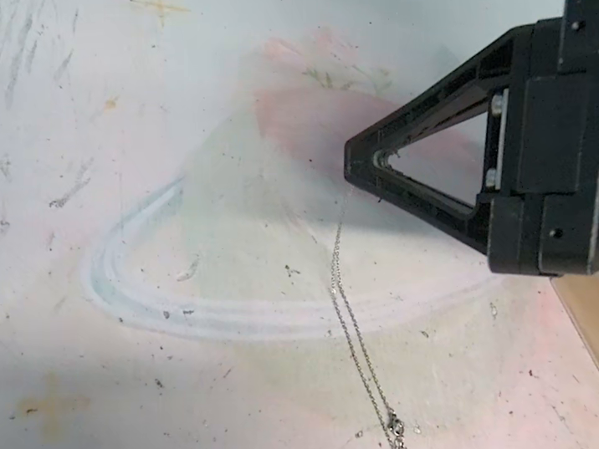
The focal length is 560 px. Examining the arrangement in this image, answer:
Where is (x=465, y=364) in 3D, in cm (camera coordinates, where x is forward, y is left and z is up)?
(26.9, -8.3, -6.7)

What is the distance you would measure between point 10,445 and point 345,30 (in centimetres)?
28.6

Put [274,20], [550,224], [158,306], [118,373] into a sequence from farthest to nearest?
[274,20]
[158,306]
[118,373]
[550,224]

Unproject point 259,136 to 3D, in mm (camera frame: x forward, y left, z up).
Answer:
(305, 20, 39)

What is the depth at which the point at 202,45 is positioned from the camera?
0.327 metres

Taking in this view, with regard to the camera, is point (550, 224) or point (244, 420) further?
point (244, 420)

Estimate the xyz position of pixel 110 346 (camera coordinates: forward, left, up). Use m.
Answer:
(0.221, 0.075, -0.047)

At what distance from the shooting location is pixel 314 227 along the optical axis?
0.285 meters

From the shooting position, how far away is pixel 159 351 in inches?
8.91

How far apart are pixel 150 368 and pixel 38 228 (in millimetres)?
72

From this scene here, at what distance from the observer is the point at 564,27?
157mm

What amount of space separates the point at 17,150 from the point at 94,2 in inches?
3.85

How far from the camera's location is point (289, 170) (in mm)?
300

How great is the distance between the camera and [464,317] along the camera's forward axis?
0.284m

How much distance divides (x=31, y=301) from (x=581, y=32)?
204 mm

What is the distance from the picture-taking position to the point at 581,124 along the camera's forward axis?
14.9 centimetres

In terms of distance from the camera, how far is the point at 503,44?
186mm

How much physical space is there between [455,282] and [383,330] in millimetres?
55

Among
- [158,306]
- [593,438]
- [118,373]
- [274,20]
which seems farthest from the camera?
[274,20]

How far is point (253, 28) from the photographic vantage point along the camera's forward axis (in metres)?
0.347

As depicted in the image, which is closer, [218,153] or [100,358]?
[100,358]

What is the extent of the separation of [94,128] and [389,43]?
7.64 inches

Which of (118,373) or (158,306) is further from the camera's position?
(158,306)
